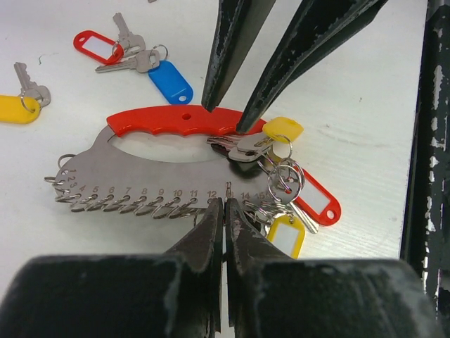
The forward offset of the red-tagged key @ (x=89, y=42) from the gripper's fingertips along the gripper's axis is 15 cm.
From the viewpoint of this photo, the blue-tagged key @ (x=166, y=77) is 22 cm away.
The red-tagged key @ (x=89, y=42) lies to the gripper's left.
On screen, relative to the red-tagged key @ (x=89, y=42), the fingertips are lower.
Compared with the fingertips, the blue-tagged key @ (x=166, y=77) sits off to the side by 5 cm left.
